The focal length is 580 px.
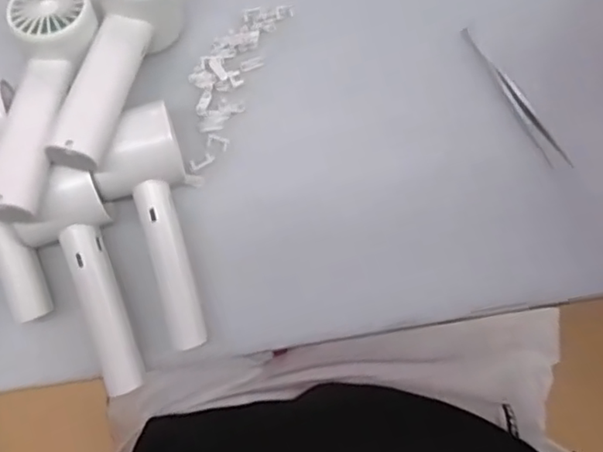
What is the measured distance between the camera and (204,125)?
0.406 m

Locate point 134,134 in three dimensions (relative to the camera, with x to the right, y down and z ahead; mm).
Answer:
(-106, -58, 349)

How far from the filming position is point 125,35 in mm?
346

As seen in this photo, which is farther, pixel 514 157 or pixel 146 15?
pixel 514 157

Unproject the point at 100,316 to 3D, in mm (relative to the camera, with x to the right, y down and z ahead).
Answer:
(-129, 56, 363)

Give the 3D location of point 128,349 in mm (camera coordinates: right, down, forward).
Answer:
(-113, 78, 373)

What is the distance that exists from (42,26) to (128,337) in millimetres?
206

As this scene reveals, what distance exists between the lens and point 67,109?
0.322m

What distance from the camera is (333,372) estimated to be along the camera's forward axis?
0.590 meters

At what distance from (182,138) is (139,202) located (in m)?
0.064

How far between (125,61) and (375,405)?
416mm

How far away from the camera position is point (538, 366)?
0.603 metres

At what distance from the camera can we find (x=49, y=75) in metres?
0.346

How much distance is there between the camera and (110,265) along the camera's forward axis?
0.381 m

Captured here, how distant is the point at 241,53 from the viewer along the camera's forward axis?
1.355ft

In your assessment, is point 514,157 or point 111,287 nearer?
point 111,287

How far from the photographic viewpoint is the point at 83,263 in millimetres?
358

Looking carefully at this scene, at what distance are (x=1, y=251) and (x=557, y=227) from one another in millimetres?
393

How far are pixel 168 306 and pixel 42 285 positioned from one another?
3.42 inches

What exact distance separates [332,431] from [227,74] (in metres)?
0.378
